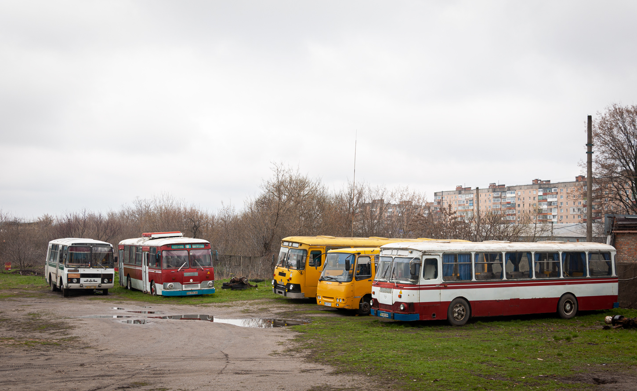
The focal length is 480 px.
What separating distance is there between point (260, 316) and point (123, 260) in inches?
578

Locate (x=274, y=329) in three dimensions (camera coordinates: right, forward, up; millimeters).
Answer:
(-1329, 14555, -4072)

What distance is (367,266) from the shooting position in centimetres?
1795

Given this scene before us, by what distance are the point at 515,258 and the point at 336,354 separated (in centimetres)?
845

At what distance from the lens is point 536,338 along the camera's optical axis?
42.6ft

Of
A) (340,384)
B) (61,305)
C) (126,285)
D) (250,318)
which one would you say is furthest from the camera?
(126,285)

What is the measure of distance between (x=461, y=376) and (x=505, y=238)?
1040 inches

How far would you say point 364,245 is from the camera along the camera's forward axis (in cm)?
2117

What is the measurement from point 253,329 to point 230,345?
8.53 ft

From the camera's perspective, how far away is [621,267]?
63.9 feet

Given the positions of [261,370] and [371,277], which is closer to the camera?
[261,370]

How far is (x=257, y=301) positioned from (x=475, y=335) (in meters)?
11.2

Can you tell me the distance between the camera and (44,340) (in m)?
12.3

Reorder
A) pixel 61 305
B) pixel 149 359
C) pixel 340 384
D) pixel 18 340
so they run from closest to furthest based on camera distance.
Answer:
pixel 340 384
pixel 149 359
pixel 18 340
pixel 61 305

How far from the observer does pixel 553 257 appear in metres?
16.9

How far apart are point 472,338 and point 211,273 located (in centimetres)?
1376

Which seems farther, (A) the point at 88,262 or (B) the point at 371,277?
(A) the point at 88,262

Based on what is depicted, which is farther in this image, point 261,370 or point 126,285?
point 126,285

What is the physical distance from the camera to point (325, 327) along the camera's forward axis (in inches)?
586

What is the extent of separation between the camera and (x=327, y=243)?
20703mm

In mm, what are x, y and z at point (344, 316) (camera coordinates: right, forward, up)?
(942, 17547, -4427)

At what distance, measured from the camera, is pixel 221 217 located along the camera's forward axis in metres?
50.7

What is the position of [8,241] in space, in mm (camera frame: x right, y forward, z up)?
(-30523, 47094, -4493)
